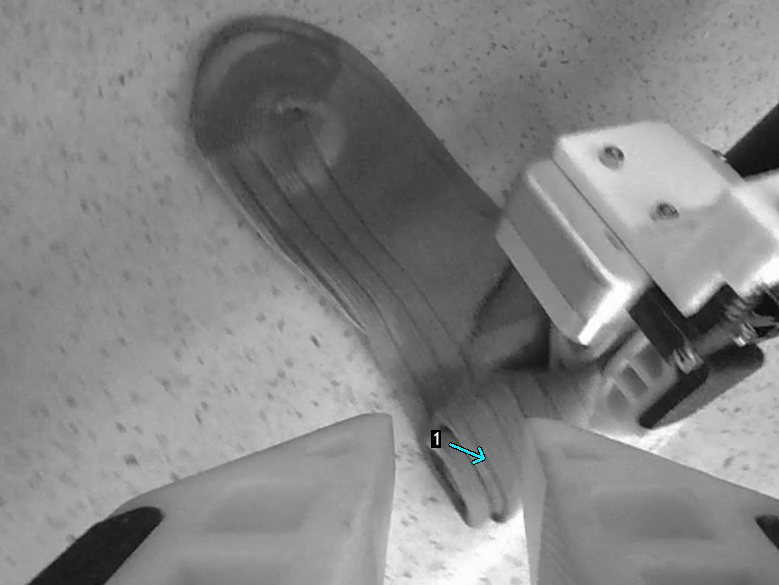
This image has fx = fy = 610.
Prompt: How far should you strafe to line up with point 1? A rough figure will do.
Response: 1 cm to the right.

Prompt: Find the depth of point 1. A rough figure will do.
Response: 22 cm.

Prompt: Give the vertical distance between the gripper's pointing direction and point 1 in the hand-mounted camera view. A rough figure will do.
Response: 10 cm down.

